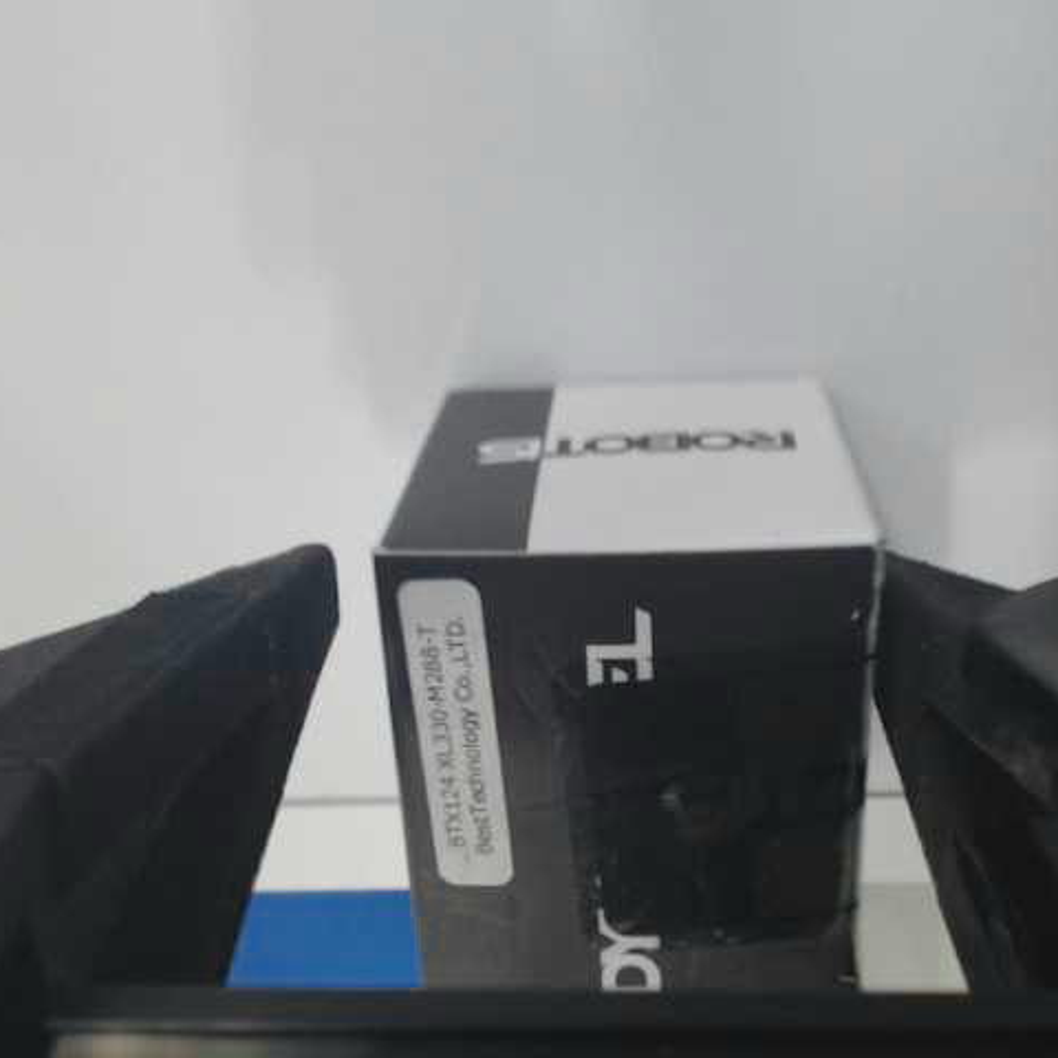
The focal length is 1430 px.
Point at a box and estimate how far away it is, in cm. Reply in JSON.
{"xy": [627, 574], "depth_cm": 13.3}
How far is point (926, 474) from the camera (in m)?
0.190
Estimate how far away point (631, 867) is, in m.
0.146
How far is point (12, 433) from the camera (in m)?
0.193
